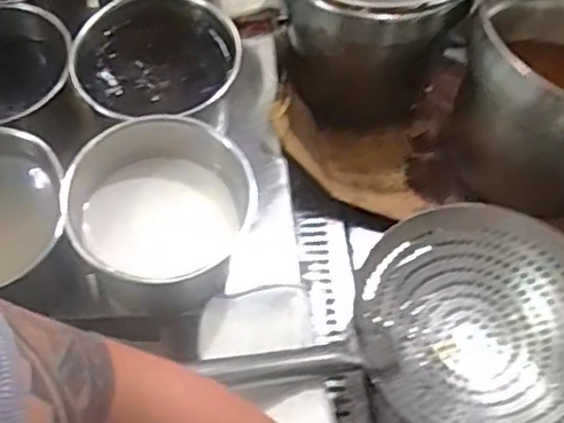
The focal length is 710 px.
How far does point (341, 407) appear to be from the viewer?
2.461 feet

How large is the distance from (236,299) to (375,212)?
0.737 feet

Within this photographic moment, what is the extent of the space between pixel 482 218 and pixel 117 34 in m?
0.440

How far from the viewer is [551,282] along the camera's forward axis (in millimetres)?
781

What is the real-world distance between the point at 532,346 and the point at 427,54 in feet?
1.260

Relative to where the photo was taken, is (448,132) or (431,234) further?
(448,132)

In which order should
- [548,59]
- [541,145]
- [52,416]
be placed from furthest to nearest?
1. [548,59]
2. [541,145]
3. [52,416]

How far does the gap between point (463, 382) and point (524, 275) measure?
5.09 inches

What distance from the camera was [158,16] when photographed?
77.6 cm

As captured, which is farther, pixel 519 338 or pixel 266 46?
pixel 266 46

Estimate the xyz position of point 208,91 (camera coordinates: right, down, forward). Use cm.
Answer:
(-7.5, -12.2, 70.8)

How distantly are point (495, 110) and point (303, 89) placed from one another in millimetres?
292

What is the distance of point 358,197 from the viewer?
849mm

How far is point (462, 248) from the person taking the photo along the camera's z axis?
78.4 centimetres

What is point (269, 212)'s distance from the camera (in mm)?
813

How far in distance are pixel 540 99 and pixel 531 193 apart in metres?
0.131

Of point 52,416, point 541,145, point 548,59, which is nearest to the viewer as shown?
point 52,416

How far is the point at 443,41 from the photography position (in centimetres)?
91.6

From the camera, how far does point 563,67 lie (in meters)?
0.825

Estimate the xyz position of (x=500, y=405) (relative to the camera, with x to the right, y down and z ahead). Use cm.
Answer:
(20.2, 18.2, 72.2)

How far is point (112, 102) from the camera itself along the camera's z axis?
0.734 m

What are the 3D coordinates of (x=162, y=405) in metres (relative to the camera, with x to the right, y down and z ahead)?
(-0.055, 0.088, 0.326)

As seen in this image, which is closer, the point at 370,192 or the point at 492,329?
the point at 492,329
